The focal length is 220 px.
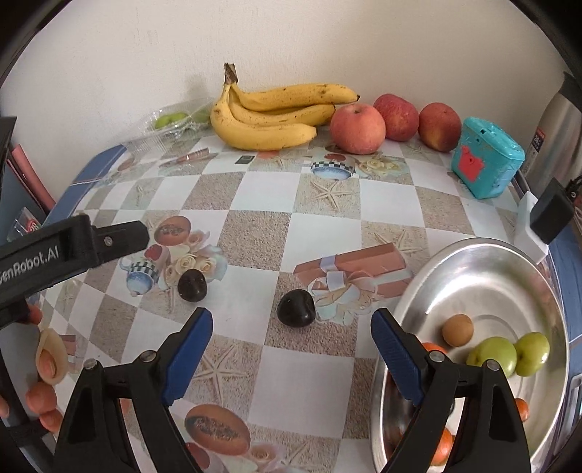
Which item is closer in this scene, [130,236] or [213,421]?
[130,236]

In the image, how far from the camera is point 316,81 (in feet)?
0.988

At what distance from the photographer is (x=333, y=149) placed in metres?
0.272

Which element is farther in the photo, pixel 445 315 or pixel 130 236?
pixel 445 315

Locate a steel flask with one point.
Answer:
(557, 124)

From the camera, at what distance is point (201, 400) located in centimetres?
13.1

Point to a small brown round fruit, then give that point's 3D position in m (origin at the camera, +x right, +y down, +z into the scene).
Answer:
[457,330], at (0.121, 0.058, 0.119)

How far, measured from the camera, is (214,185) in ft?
0.826

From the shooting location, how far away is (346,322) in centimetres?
15.5

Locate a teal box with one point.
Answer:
(486,160)

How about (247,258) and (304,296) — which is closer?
(304,296)

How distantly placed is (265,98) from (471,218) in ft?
1.040

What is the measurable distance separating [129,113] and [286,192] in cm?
52.2

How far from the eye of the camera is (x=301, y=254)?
189 mm

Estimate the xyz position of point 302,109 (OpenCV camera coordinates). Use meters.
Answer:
(0.018, -0.205, 0.278)

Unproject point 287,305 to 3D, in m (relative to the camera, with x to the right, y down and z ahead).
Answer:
(-0.001, 0.037, 0.146)

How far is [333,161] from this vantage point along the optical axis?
25.5 cm

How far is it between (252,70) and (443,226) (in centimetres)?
38.7

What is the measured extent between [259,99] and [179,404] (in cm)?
37.6

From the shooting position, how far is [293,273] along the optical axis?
18.1 cm

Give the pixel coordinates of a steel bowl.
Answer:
[484,262]
